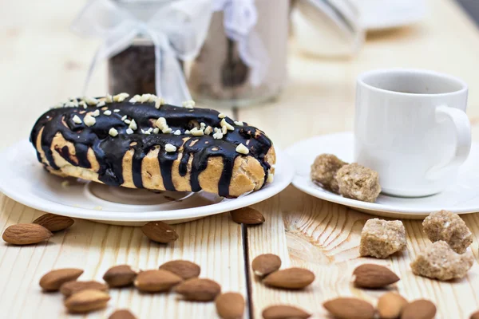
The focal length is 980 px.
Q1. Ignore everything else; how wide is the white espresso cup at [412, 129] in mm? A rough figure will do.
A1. Approximately 58 millimeters.

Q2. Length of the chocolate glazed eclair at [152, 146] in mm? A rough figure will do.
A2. Approximately 119 millimeters.

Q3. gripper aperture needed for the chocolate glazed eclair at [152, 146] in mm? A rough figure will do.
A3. Approximately 43 millimeters.

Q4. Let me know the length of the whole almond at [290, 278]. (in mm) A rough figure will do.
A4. Approximately 22 millimeters.

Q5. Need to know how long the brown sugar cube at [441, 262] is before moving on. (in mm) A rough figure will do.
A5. Approximately 27 millimeters.

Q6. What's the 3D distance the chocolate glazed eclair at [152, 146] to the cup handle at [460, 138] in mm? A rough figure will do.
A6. Approximately 149 millimeters.

